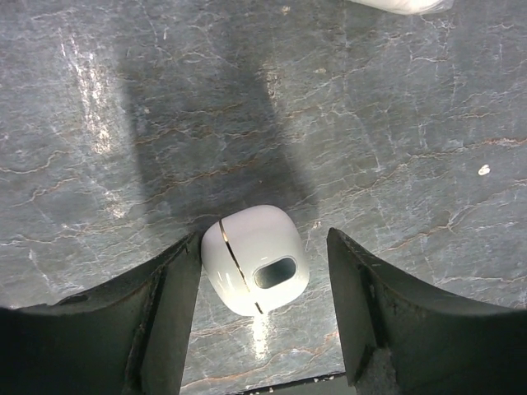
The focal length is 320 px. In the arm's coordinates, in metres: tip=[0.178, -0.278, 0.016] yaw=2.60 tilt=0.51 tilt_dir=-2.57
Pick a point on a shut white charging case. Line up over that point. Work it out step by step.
Shut white charging case: pixel (255, 259)
Going straight down, the gripper lands at: (264, 239)
Gap right in the image ~ -0.009 m
Gap up in the image ~ 0.003 m
Image right, in the arm's axes = (cos(yaw), sin(yaw)) = (cos(2.60), sin(2.60)) = (-0.857, 0.516)
Image up, in the arm's axes = (-sin(yaw), cos(yaw)) = (-0.516, -0.857)
Move = gap right * image right + gap up * image up = -0.009 * (-0.857, 0.516) + 0.003 * (-0.516, -0.857) = (0.006, -0.007) m
Goal = tip + move = (0.178, -0.278) + (0.006, -0.007) = (0.184, -0.285) m
Distance to move = sqrt(0.006**2 + (-0.007)**2) = 0.009 m
Already lined up (within 0.02 m)? 0.009 < 0.02, so yes
